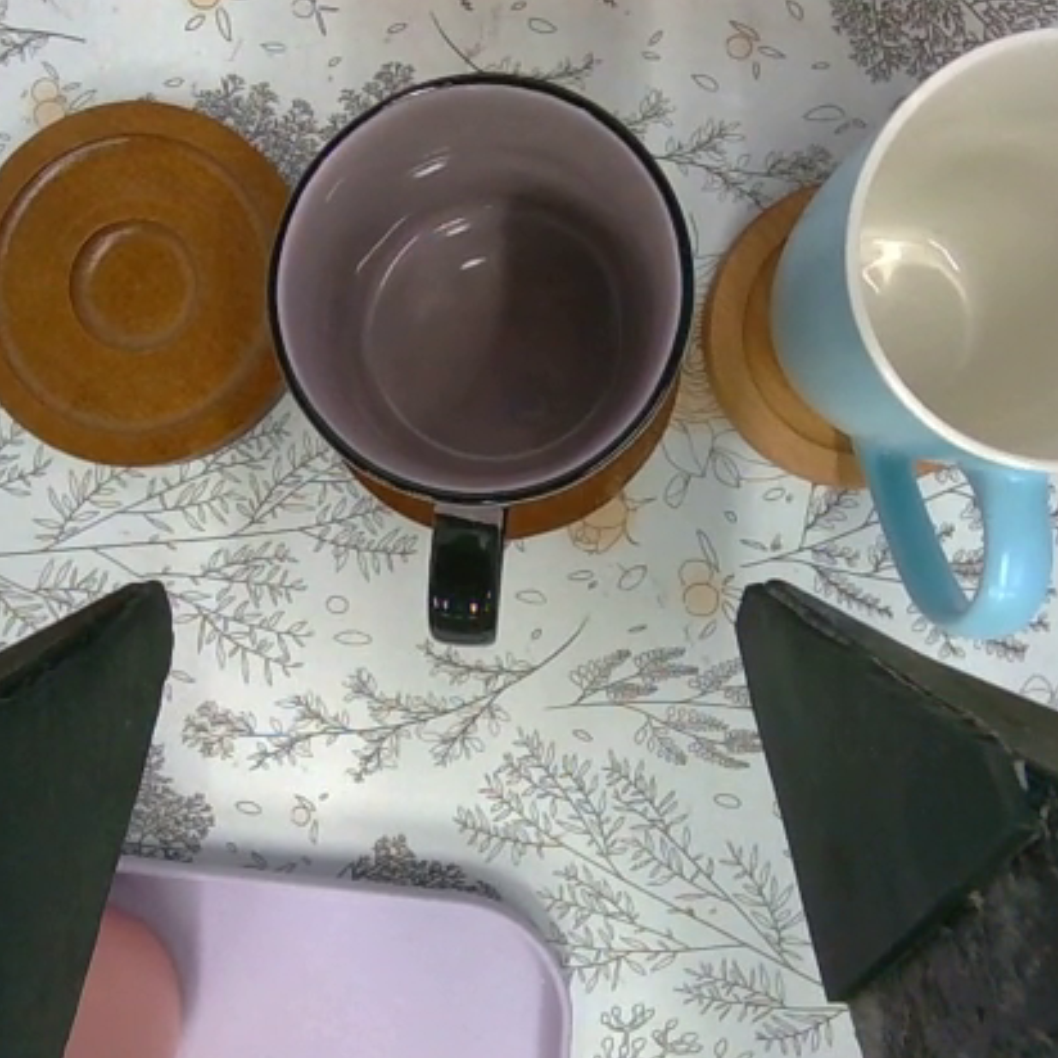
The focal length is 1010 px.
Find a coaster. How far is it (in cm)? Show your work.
Pixel: (121, 232)
Edges: (117, 463), (126, 104)
Size in pixels = sqrt((126 - 117)**2 + (463 - 104)**2) = 359 px
Actual size ~ 10.7 cm
Distance = focal length * actual size / size in pixels = 1010 * 10.7 / 359 = 30.1 cm
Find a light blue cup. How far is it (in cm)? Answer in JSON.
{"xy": [1023, 288], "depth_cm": 26.1}
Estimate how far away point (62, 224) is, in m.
0.30
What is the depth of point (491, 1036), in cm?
30.4
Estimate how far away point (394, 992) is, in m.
0.31
